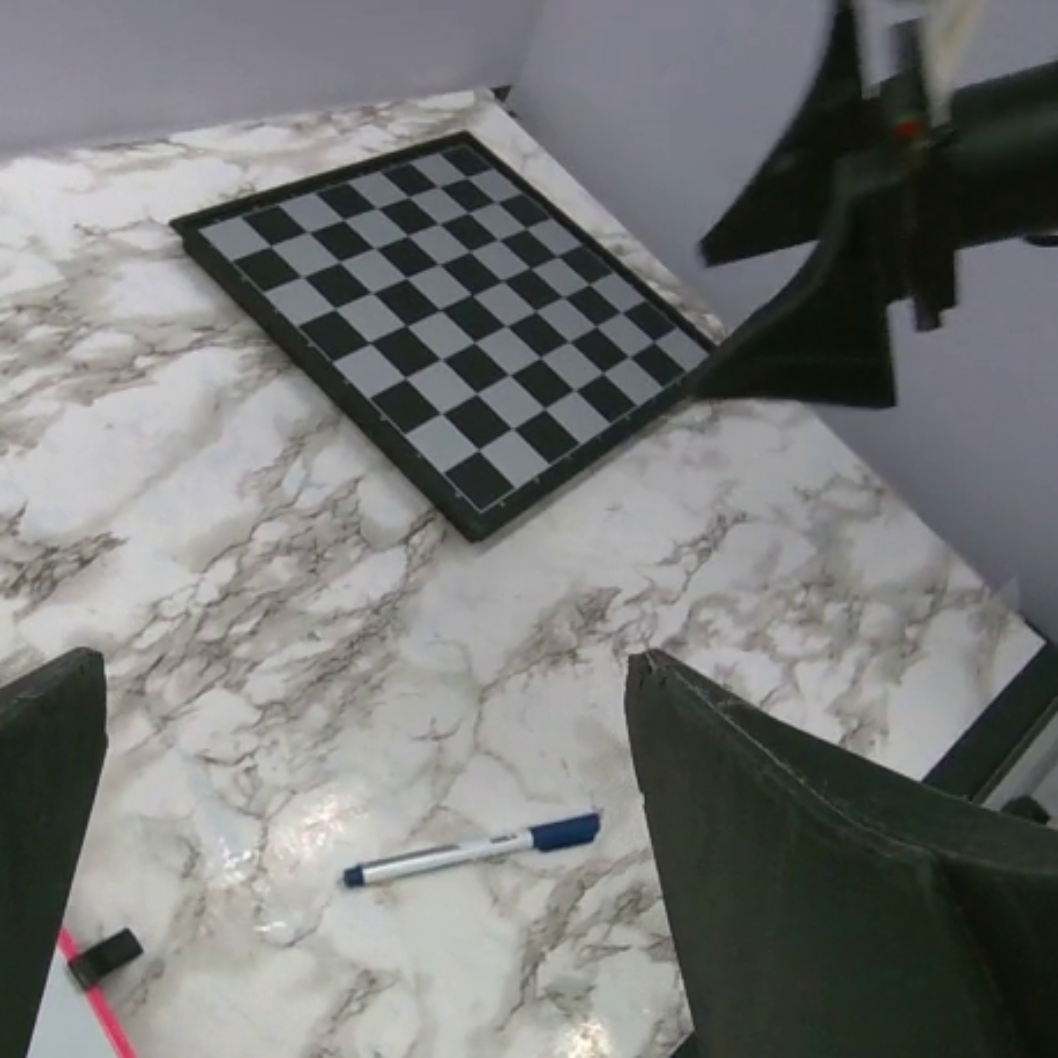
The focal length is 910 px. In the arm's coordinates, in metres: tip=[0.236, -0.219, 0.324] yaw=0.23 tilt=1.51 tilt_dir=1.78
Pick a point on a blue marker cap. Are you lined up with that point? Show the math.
Blue marker cap: pixel (576, 832)
Going straight down, the gripper lands at: (180, 1002)
Error right in the picture ≈ 0.192 m
Error up in the picture ≈ 0.089 m
Picture right, in the arm's axes = (cos(yaw), sin(yaw)) = (cos(0.23), sin(0.23)) = (0.974, 0.228)
Picture up, in the arm's axes = (-sin(yaw), cos(yaw)) = (-0.228, 0.974)
Move = error right × picture right + error up × picture up = 0.192 × (0.974, 0.228) + 0.089 × (-0.228, 0.974) = (0.167, 0.130) m
Goal = tip + move = (0.236, -0.219) + (0.167, 0.130) = (0.403, -0.089) m
Distance to move = √(0.167² + 0.130²) = 0.212 m
Lined up (within 0.02 m)? 0.212 ≥ 0.02, so no
